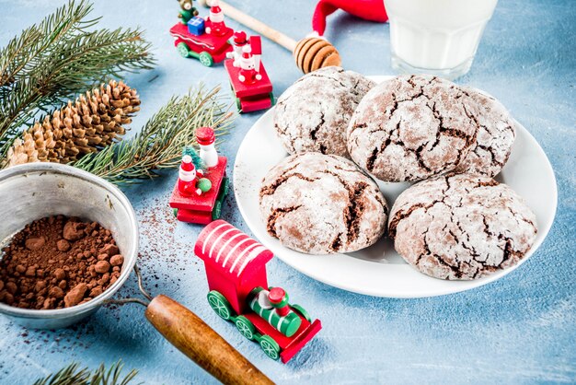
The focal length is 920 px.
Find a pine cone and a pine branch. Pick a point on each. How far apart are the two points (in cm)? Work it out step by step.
Pine cone: at (78, 126), depth ≈ 50.7 cm
Pine branch: at (159, 139), depth ≈ 52.4 cm
Gap across the image ≈ 4.3 cm
Depth gap = 52.4 - 50.7 = 1.7 cm
Straight-line distance = sqrt(gap across the image^2 + depth gap^2) = sqrt(4.3^2 + 1.7^2) = 4.6 cm
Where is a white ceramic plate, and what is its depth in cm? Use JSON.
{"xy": [383, 256], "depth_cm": 47.1}
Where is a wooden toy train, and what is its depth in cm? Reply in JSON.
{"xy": [251, 292], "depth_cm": 45.6}
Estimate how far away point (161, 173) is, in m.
0.54
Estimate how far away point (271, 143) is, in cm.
52.1
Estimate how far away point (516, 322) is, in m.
0.46
